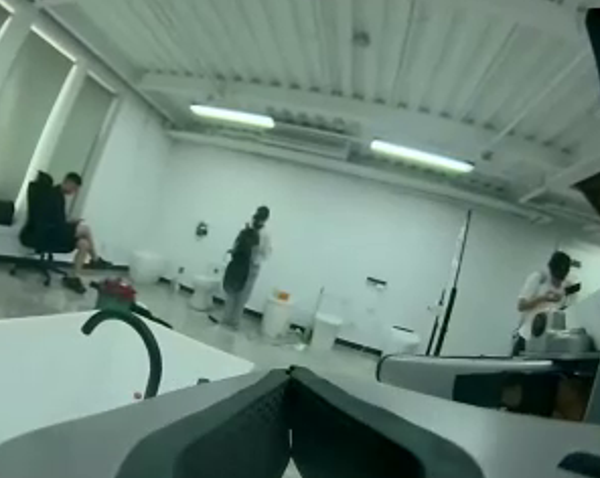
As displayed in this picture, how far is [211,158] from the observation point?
511.6 cm

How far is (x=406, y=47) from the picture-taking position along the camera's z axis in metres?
2.28

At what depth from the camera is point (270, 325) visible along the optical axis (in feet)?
13.14

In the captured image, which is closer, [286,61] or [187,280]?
[286,61]

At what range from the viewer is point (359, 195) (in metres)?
4.77

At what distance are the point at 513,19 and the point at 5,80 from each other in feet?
15.19

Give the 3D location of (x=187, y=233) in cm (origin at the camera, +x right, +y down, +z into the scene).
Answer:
(-194.0, -7.4, 507.3)

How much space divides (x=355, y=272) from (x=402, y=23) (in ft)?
11.41

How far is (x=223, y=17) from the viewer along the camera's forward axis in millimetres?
2402

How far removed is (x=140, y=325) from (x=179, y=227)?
16.086ft

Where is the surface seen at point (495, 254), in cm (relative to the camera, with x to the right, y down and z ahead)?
(306.5, 27.1, 441.6)

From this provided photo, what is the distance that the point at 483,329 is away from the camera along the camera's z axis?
14.313 feet

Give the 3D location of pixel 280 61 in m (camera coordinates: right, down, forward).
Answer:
(-0.188, -1.909, 2.974)

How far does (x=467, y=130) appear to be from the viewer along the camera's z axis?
3.07 meters

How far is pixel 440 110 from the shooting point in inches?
119.81

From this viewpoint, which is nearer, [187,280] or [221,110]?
[221,110]

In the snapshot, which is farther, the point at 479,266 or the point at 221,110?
the point at 479,266

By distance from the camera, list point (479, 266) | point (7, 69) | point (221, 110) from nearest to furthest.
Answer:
point (7, 69) → point (221, 110) → point (479, 266)

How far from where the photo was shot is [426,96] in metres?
2.89

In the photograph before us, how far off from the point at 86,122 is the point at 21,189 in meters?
1.33

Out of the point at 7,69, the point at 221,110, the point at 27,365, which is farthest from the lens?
the point at 221,110

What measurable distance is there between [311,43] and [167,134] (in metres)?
3.52

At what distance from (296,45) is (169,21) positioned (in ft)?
4.19
